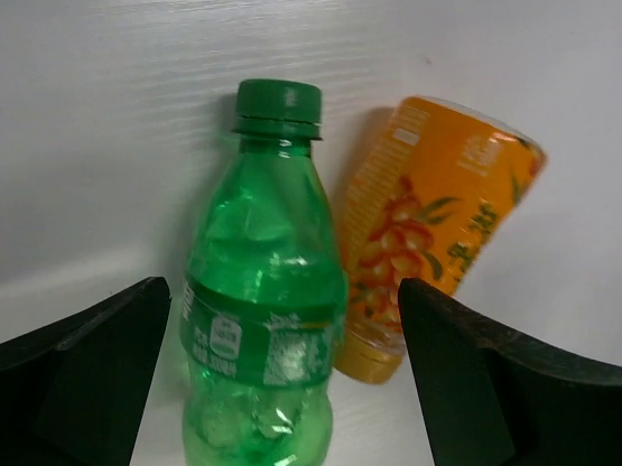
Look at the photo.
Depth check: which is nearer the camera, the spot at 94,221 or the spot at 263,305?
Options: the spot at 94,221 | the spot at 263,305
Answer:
the spot at 263,305
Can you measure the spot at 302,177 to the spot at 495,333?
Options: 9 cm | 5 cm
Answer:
9 cm
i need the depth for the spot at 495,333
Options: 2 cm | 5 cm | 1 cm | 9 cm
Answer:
9 cm
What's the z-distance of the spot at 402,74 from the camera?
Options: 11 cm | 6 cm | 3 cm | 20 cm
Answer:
20 cm
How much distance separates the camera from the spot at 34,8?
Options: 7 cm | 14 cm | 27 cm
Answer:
14 cm
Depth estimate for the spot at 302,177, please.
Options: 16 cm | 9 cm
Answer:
16 cm
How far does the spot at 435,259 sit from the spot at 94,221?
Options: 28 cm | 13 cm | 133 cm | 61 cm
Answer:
13 cm
